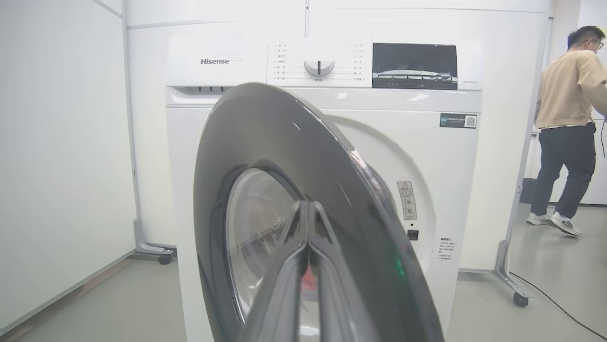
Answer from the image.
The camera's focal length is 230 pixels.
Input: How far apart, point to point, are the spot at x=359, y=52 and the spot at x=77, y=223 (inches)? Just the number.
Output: 40.5
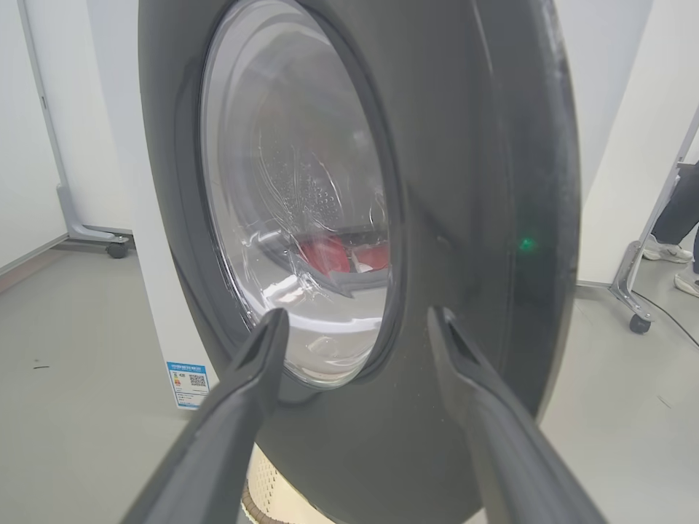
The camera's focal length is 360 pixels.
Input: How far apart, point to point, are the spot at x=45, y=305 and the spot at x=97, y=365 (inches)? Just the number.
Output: 9.2
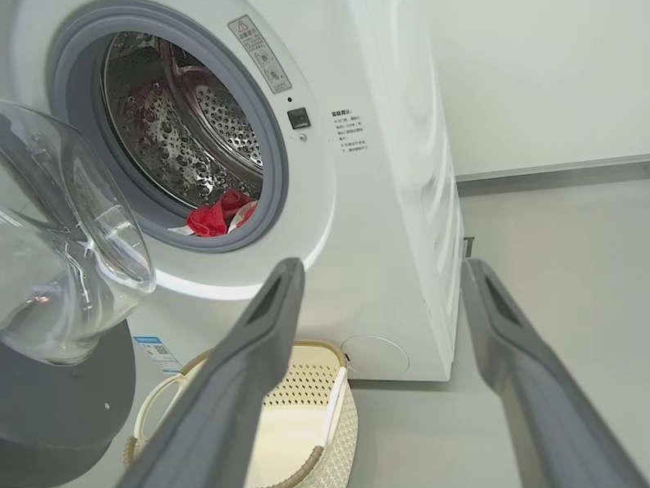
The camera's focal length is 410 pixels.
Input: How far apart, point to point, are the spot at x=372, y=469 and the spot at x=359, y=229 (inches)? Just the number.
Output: 13.5
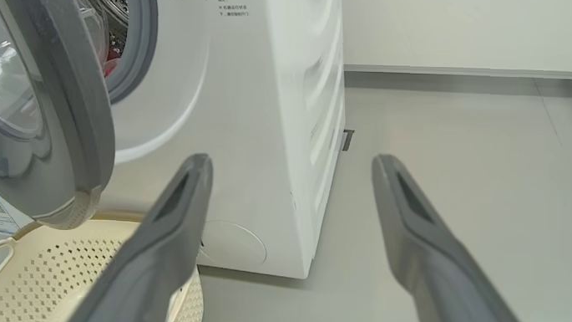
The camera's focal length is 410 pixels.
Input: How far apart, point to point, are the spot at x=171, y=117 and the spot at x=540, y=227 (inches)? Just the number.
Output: 23.5
